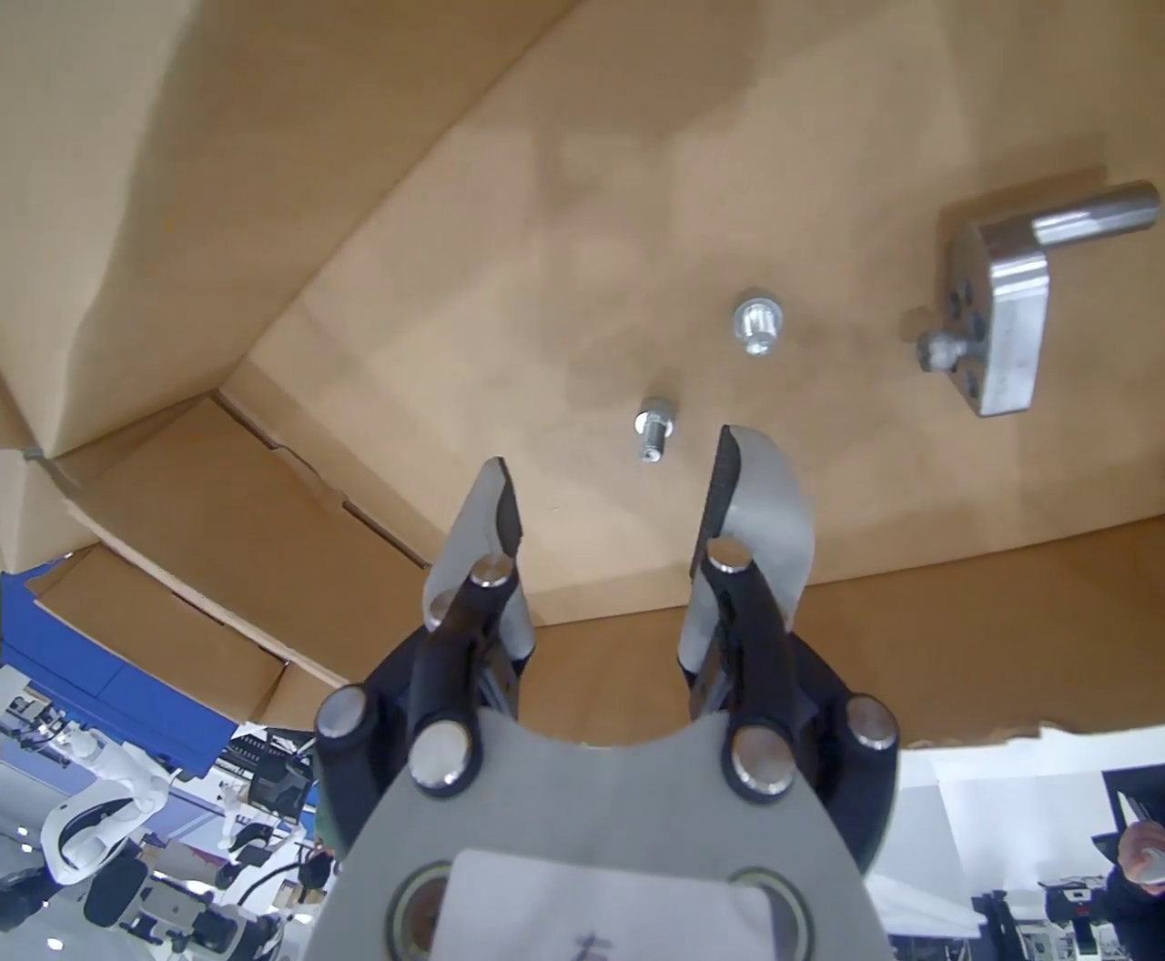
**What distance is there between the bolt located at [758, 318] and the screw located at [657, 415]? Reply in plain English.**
Straight line: 1.6 inches.

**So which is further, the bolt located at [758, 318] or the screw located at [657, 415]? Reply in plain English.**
The screw is further away.

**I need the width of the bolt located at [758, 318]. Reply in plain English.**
About 0.5 inches across.

